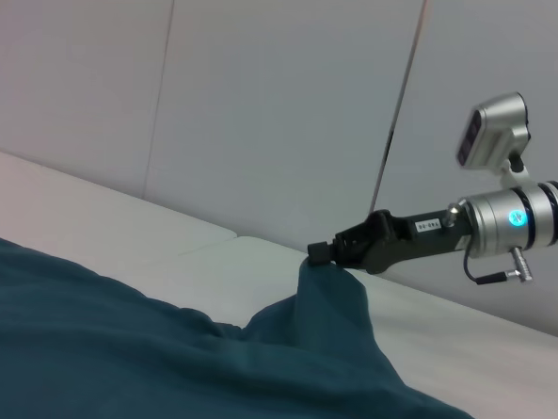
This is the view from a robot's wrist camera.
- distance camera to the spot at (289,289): 28 in
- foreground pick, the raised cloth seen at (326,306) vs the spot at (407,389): the spot at (407,389)
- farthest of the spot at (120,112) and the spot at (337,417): the spot at (120,112)
